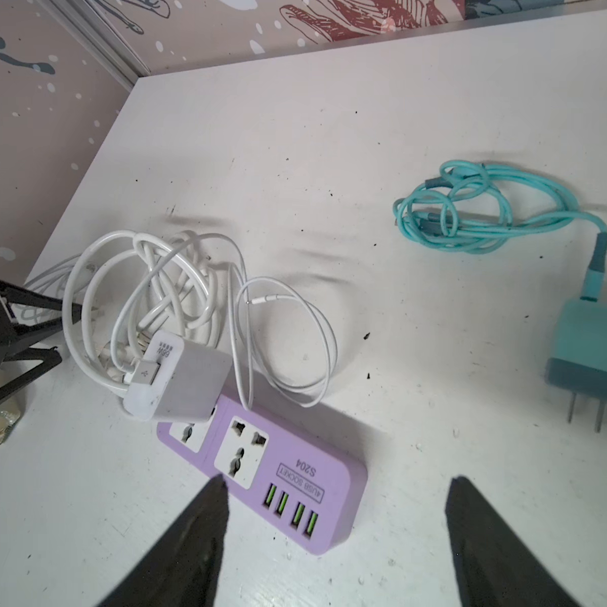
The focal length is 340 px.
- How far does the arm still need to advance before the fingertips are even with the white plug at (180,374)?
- approximately 4.2 in
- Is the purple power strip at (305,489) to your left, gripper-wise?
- yes
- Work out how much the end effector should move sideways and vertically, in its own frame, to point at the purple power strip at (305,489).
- left 0.8 in and down 3.8 in
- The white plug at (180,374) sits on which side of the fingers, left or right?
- left
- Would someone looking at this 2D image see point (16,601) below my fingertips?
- yes
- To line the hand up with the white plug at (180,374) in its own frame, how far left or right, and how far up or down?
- left 3.9 in and down 1.8 in
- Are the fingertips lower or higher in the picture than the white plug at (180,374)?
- lower
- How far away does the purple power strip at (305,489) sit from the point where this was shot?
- approximately 8.0 in
